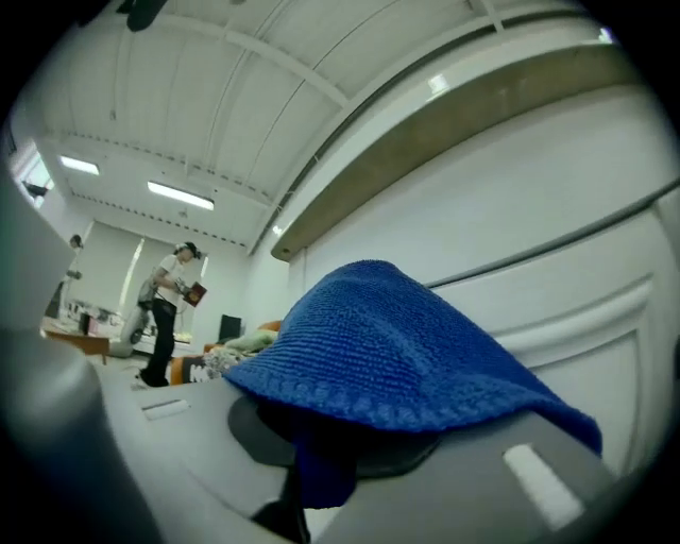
Point <255, 326> or point <231, 234>: which one is nearer the camera? Answer: Point <255, 326>.
distance camera point <323, 182>
Use m. Answer: 0.14 metres.
i need the depth for point <204, 193>
Use m. Answer: 2.20 metres.
Tell me the distance from the viewpoint to point <477, 237>. Use m. Answer: 0.07 metres.
Need the closer of point <197, 313> and point <451, 301> to the camera. Answer: Point <451, 301>.
How long would a straight line from point <204, 193> to point <477, 237> be, in m? Answer: 3.61 metres.
How far is point <255, 326> to point <323, 182>, in m? Answer: 2.38 metres.
